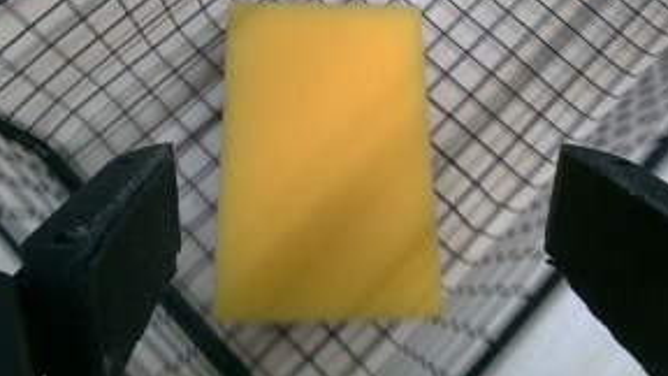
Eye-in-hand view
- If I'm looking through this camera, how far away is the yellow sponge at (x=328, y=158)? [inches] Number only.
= 6.2
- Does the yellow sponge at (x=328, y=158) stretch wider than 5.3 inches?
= no
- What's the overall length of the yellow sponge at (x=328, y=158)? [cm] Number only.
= 9.9
